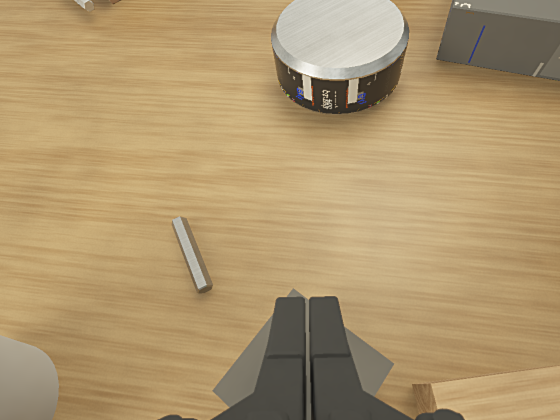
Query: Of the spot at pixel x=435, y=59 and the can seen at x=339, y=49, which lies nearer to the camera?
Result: can seen at x=339, y=49
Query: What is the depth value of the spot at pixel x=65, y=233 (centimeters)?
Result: 19.9
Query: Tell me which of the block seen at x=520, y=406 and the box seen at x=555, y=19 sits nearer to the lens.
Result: block
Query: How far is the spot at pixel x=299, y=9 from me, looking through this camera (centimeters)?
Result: 21.5
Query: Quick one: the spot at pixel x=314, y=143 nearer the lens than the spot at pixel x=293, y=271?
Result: No.
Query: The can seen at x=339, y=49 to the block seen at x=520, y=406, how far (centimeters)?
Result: 19.0
